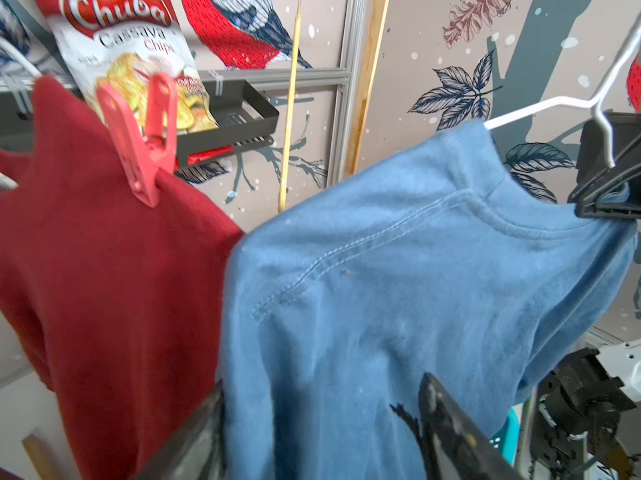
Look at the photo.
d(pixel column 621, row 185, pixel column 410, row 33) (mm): 670
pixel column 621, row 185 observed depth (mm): 197
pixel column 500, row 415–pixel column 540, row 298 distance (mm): 107
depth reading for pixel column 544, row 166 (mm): 623
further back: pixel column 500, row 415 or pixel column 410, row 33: pixel column 410, row 33
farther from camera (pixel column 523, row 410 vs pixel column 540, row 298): pixel column 523, row 410
